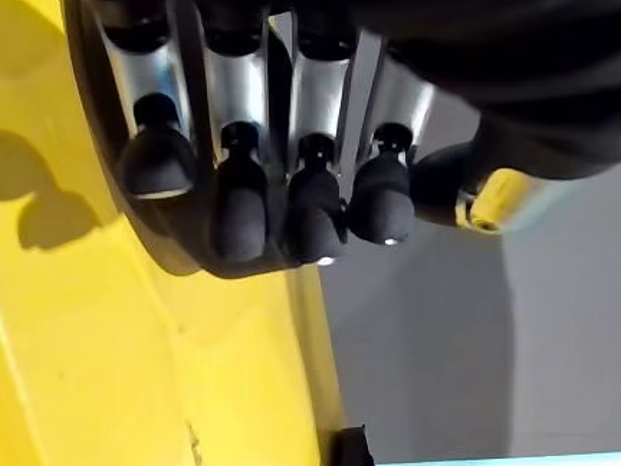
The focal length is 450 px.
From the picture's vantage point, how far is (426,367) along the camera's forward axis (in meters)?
0.824

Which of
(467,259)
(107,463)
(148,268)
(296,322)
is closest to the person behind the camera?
(107,463)

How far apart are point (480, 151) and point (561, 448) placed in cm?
94.1

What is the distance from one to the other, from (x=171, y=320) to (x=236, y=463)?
95mm

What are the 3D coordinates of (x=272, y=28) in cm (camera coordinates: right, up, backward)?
(-0.9, 4.7, -10.9)

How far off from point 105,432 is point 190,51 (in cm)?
11.3

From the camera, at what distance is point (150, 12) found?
9.0 cm

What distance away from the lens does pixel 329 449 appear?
17.67 inches

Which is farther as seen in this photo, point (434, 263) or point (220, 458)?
point (434, 263)

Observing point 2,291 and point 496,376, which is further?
point 496,376

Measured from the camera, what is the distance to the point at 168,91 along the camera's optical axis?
104 mm

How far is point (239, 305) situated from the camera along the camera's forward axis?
26.7 centimetres

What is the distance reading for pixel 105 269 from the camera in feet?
0.491

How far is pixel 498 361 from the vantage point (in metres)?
0.814

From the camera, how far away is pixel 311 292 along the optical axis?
476 millimetres

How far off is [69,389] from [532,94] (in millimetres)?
131

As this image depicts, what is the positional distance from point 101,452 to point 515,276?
786 mm

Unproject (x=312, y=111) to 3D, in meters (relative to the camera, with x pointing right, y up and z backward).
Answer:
(0.000, 0.029, -0.114)

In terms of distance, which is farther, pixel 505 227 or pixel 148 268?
pixel 148 268

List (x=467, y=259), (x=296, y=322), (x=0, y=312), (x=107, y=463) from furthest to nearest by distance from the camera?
(x=467, y=259)
(x=296, y=322)
(x=107, y=463)
(x=0, y=312)

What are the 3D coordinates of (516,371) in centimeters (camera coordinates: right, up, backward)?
(36.8, -25.1, -81.5)

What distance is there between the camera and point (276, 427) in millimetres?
296
